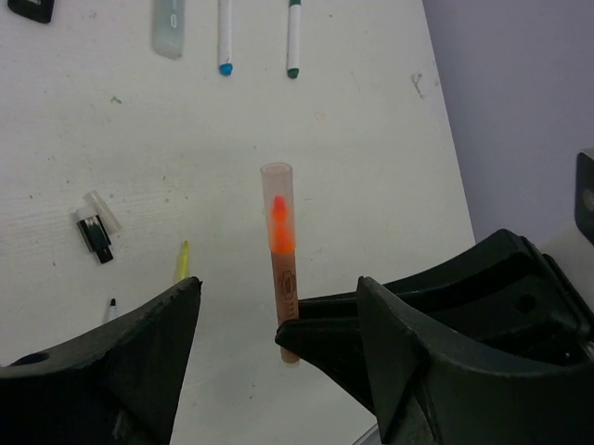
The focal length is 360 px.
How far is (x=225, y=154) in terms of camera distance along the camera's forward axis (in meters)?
0.339

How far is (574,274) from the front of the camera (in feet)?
0.512

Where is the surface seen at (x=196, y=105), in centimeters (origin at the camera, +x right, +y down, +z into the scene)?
(-9.6, -10.9, 32.6)

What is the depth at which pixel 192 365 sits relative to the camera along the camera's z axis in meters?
0.291

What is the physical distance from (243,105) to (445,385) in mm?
343

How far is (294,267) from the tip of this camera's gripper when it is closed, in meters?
0.020

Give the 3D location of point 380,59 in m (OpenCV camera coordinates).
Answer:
(0.118, -0.249, 0.541)

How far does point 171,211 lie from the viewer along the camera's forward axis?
297 millimetres

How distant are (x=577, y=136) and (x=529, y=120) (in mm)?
77

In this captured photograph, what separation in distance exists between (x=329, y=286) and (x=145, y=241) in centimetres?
20.4

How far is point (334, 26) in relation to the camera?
0.478 meters

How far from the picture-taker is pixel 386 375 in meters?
0.104

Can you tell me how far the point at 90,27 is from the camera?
0.904 ft

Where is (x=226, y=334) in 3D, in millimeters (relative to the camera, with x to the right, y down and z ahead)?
(-66, 95, 315)

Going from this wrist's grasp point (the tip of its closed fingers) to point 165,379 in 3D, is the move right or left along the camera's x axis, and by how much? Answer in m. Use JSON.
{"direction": "left", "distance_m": 0.033}

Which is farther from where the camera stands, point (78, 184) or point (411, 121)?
point (411, 121)

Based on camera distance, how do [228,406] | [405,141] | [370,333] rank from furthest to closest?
1. [405,141]
2. [228,406]
3. [370,333]

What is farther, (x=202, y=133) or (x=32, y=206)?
(x=202, y=133)

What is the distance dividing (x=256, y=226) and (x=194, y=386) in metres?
0.148

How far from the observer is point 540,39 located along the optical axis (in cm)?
58.6

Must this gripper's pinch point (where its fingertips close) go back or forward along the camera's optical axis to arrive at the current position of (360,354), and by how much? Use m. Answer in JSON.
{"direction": "forward", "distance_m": 0.025}

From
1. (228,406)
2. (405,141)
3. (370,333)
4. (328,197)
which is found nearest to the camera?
(370,333)

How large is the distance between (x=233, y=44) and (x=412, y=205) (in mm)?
332

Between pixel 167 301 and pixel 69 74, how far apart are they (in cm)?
23.7

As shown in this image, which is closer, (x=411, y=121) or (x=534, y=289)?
(x=534, y=289)

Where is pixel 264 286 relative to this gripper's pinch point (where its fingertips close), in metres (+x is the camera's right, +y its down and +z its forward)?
(-0.029, 0.034, 0.198)

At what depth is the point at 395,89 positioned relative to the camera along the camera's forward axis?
1.831 ft
